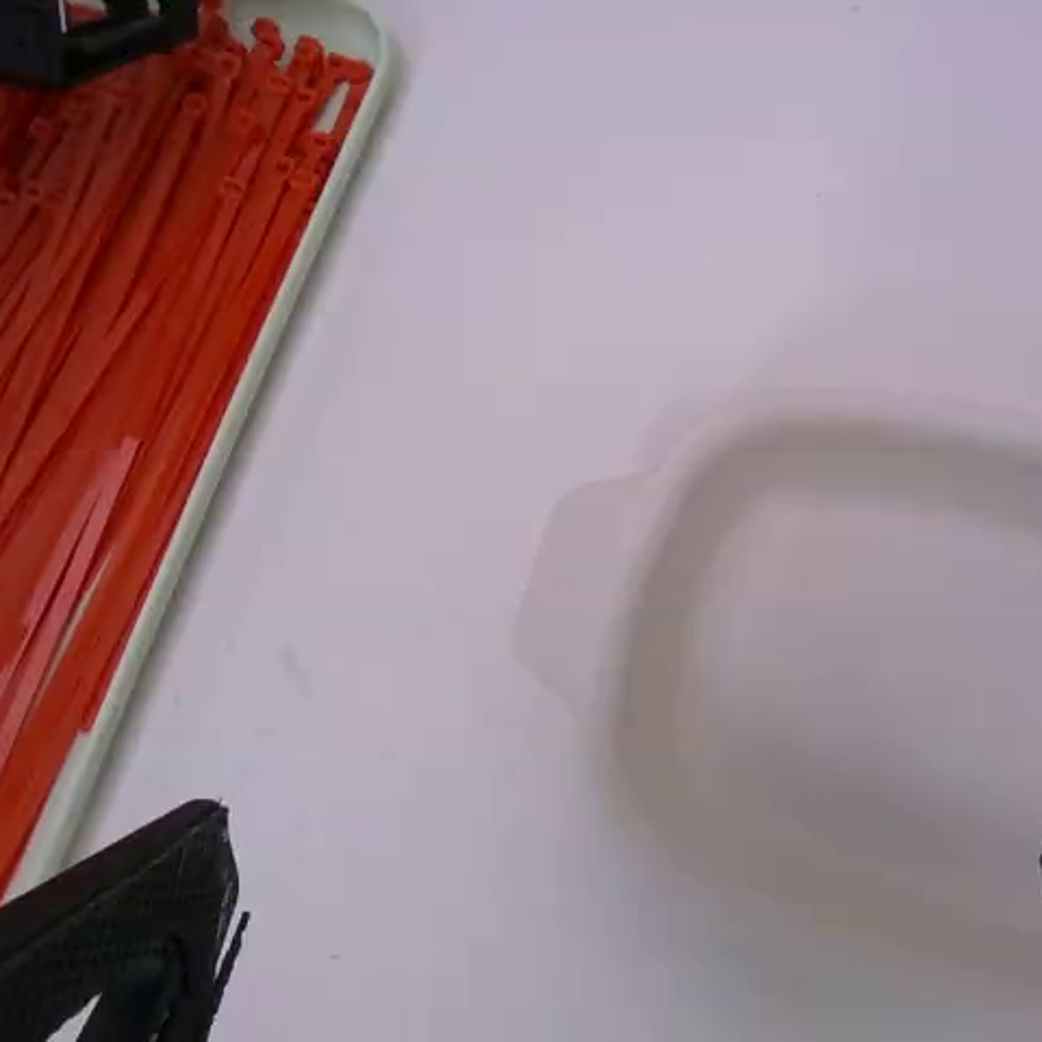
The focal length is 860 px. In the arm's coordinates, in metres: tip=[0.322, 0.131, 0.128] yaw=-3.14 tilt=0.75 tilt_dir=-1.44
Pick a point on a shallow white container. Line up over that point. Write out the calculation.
Shallow white container: at (598, 582)
Where the gripper would land: (717, 804)
Offset right in the image ≈ -0.028 m
Offset up in the image ≈ 0.058 m
Image right, in the arm's axes = (cos(yaw), sin(yaw)) = (cos(-3.14), sin(-3.14)) = (-1.000, -0.002)
Image up, in the arm's axes = (-sin(yaw), cos(yaw)) = (0.002, -1.000)
Move = offset right * image right + offset up * image up = -0.028 * (-1.000, -0.002) + 0.058 * (0.002, -1.000) = (0.028, -0.058) m
Goal = tip + move = (0.322, 0.131) + (0.028, -0.058) = (0.350, 0.073) m
Length of the move = sqrt(0.028^2 + (-0.058)^2) = 0.064 m
Lined up before the move (within 0.02 m)? 0.064 >= 0.02, so no
